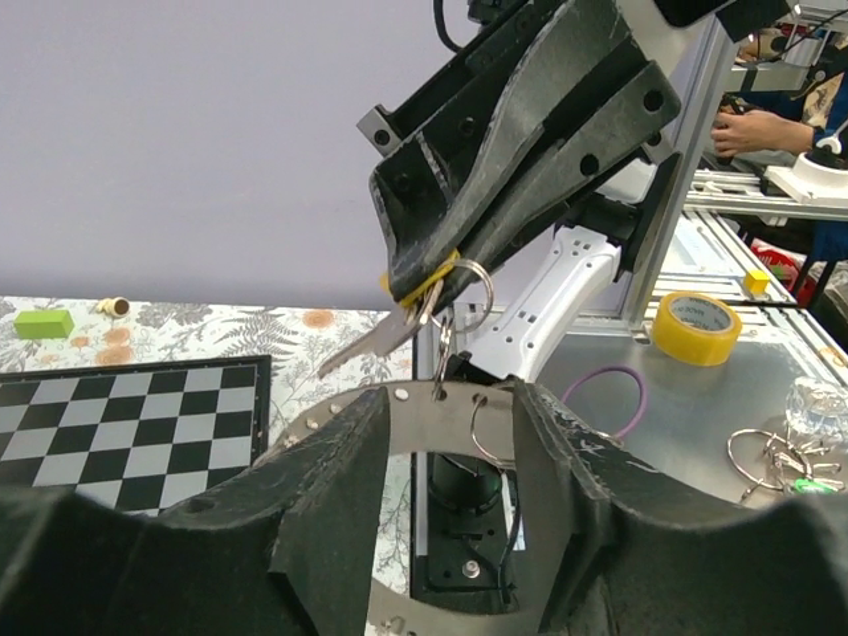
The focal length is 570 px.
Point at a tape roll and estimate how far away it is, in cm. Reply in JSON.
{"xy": [698, 325], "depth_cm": 75.0}
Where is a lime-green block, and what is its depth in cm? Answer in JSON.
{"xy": [47, 323], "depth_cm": 66.5}
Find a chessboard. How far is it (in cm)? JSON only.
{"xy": [137, 433], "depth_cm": 53.9}
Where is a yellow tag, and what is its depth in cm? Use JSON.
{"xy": [448, 264], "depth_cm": 15.4}
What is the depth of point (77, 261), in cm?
72.7
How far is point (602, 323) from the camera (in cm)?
78.8
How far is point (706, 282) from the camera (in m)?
0.908
